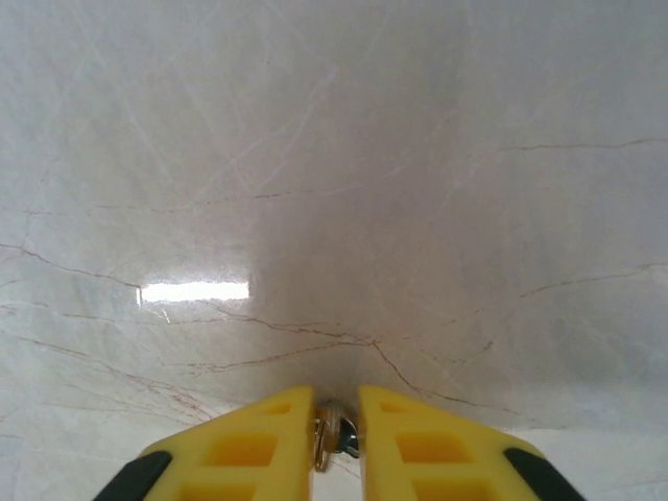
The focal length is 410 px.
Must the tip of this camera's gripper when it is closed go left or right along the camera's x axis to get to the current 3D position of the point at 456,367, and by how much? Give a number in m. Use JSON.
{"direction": "right", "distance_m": 0.026}

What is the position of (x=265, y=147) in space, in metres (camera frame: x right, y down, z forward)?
(-0.011, -0.019, 0.074)

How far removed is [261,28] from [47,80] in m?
0.041

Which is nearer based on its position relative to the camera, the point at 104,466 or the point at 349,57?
the point at 349,57

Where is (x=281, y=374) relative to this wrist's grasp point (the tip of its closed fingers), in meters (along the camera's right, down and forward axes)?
(-0.012, -0.007, 0.000)

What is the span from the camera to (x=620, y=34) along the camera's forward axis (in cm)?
6.3

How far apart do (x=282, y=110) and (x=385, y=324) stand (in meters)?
0.047

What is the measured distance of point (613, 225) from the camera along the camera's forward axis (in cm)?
7.4

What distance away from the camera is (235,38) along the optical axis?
6.8cm

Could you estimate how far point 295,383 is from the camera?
9.4 cm

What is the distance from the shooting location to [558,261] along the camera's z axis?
0.077m

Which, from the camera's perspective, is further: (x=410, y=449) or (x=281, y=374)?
(x=281, y=374)

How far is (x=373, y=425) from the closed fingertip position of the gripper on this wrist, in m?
0.022

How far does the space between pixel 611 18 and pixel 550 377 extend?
6.7 centimetres

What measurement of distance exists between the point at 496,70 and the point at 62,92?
7.6cm

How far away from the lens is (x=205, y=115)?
2.87 inches

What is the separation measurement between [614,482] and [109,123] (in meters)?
0.135

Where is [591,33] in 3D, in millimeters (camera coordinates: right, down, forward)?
(41, -34, 63)

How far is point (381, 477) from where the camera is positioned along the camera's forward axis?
58 millimetres

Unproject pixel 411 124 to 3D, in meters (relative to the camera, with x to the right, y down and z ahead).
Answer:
(0.014, -0.022, 0.070)

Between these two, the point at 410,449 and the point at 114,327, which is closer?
the point at 410,449

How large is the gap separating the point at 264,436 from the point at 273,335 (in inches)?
0.91

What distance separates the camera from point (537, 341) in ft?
0.275

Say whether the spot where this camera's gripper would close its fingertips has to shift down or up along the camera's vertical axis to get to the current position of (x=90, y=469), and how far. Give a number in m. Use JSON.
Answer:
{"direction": "down", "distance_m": 0.025}

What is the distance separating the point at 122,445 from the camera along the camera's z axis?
107 mm
